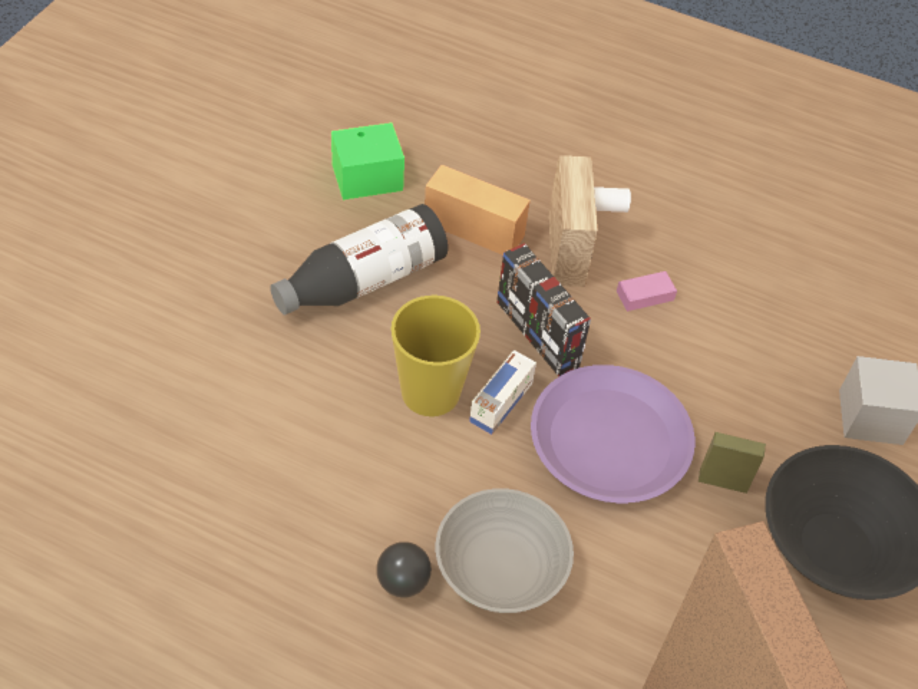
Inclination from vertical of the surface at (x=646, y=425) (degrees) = 90
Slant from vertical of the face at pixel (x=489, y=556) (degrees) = 90
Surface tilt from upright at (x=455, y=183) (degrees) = 90
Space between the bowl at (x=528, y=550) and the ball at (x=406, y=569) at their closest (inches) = 0.2
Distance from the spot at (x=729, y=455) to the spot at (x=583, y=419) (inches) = 5.3
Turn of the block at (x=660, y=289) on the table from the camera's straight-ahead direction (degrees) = 66
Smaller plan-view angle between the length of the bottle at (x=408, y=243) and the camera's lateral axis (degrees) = 34
